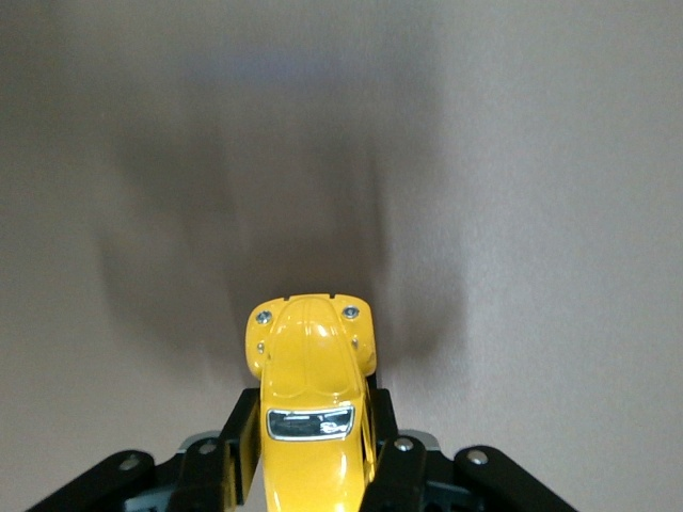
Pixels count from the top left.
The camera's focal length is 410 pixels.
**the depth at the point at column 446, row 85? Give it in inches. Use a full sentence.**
The point at column 446, row 85 is at a depth of 5.6 inches.

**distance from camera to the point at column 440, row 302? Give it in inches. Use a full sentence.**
The point at column 440, row 302 lies at roughly 6.1 inches from the camera.

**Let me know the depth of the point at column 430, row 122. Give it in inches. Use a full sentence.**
The point at column 430, row 122 lies at roughly 5.7 inches from the camera.

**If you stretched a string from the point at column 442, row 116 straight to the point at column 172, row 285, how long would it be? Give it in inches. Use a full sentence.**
The vector from the point at column 442, row 116 to the point at column 172, row 285 has a length of 4.6 inches.

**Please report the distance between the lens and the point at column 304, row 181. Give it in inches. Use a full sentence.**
The point at column 304, row 181 sits 5.9 inches from the camera.

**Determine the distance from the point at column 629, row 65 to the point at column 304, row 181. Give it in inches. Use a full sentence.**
The point at column 629, row 65 and the point at column 304, row 181 sit about 4.6 inches from each other.

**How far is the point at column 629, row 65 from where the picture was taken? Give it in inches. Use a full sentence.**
The range from the camera to the point at column 629, row 65 is 5.4 inches.

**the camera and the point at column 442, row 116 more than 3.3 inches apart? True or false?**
True.

